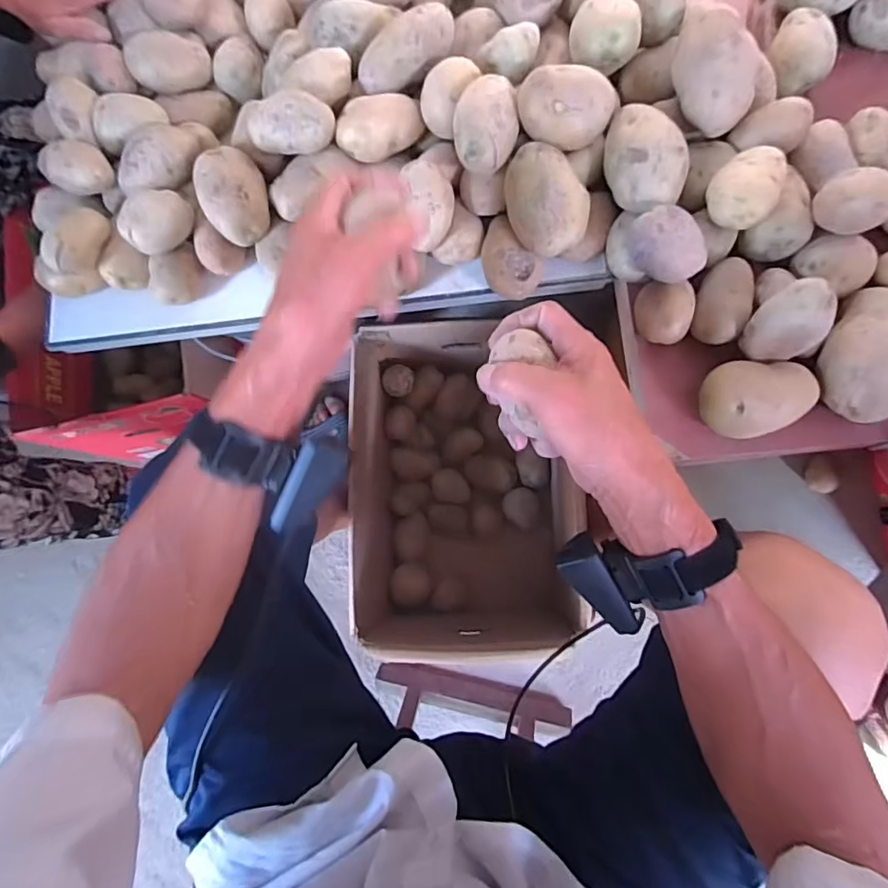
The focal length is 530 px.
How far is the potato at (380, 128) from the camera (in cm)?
48.0
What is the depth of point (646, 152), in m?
0.422
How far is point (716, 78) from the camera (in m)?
0.416
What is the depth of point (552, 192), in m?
0.436
